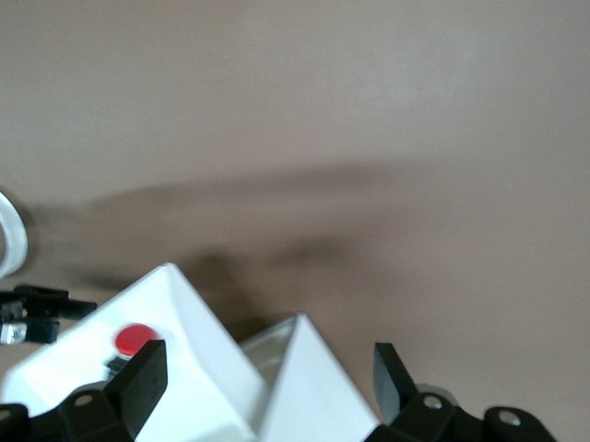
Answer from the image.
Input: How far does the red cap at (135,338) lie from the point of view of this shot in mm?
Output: 348
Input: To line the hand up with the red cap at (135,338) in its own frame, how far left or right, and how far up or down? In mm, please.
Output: 146 to the left and 75 down
